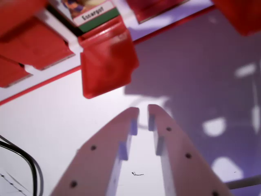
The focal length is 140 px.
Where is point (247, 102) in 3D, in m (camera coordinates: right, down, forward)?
(0.087, 0.008, 0.106)

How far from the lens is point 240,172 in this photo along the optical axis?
139mm

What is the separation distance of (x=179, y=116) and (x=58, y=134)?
112mm

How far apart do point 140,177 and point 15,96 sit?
0.460 feet

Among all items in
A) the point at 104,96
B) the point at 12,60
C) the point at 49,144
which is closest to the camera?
the point at 12,60

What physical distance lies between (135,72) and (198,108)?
58mm

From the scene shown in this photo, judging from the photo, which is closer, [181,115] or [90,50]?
[90,50]

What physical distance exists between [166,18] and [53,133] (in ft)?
0.44

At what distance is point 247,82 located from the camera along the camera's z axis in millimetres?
99

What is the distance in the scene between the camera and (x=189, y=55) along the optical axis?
0.09m

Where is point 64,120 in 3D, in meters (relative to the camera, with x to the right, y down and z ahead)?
(-0.059, 0.025, 0.126)

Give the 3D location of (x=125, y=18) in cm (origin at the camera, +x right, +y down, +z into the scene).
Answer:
(-0.3, -3.5, 6.8)

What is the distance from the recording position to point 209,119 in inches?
4.54

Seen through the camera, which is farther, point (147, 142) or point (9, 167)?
point (9, 167)

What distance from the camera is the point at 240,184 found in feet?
0.48

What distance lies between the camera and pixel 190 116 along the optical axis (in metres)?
0.12

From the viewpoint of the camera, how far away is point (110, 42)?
0.235 feet

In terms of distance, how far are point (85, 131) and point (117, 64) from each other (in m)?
0.09

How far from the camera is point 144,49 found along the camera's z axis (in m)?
0.10

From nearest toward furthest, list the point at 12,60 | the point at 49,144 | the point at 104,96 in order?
the point at 12,60, the point at 104,96, the point at 49,144

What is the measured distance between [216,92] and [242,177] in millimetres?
108

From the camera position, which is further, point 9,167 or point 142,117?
point 9,167

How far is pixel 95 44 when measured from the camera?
75 mm
